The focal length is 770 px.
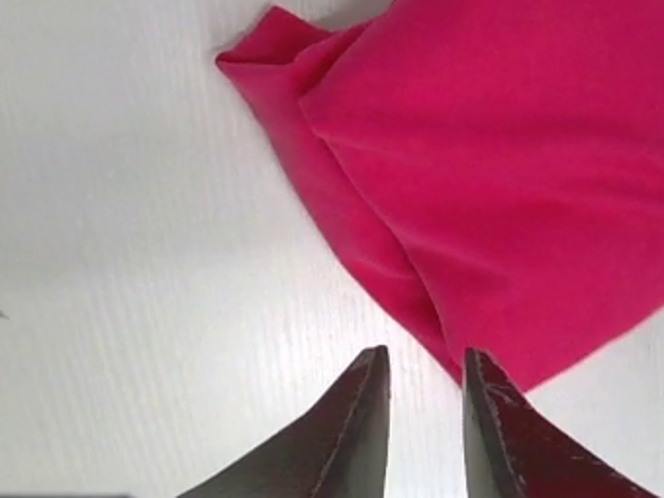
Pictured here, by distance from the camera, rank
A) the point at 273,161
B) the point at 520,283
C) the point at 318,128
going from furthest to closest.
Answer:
the point at 273,161 > the point at 520,283 > the point at 318,128

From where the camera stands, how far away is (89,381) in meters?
0.34

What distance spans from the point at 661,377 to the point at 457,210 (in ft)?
0.58

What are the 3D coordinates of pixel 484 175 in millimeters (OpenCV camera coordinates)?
(58, -28, 286)

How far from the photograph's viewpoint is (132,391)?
13.54 inches

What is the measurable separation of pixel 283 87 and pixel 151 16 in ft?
0.21

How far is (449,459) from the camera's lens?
37.7cm

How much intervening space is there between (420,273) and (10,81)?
17.2 centimetres

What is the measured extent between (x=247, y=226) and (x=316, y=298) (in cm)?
4.4

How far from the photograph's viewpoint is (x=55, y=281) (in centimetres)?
32.8

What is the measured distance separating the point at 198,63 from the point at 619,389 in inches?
10.11

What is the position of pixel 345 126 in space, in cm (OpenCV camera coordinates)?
(0.5, -4.2, 27.0)

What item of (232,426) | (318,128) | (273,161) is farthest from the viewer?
(232,426)

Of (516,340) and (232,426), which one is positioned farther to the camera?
(232,426)

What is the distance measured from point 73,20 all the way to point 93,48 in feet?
0.04

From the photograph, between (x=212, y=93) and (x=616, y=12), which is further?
(x=212, y=93)

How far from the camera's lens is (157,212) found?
0.33 metres

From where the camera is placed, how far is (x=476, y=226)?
0.964 feet

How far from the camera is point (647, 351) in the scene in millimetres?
379

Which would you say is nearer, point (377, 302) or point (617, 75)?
point (617, 75)

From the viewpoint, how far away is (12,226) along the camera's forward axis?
1.051 feet

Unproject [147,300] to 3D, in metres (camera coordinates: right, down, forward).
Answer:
(-0.076, 0.022, 0.335)

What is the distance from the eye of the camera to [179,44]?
0.31 meters
